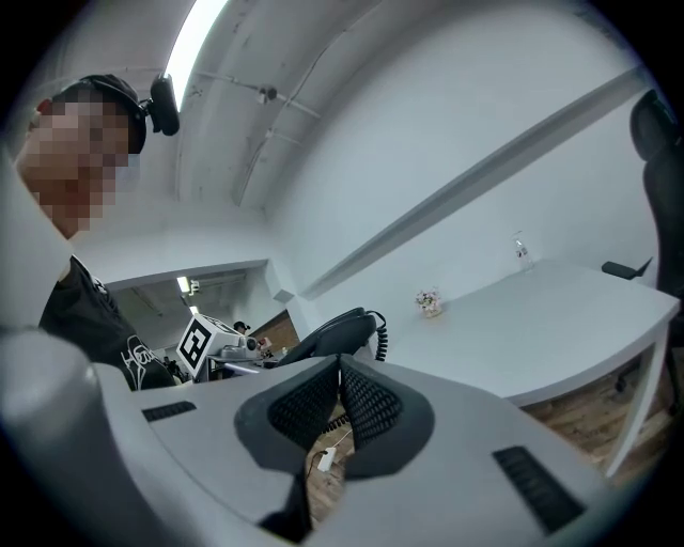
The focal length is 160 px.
**Question:** Say the depth of the handset seen at [360, 311]. Tell me briefly.
**Answer:** 17.7 centimetres or so.

**Question:** Between pixel [455, 264] and the handset seen at [360, 311], how far is it? Tell me briefly.
**Answer:** Close to 119.4 centimetres.

**Question:** Please tell me the depth of pixel [445, 330] as seen from the camera. Answer in a sentence.
**Answer:** The depth is 70.1 centimetres.

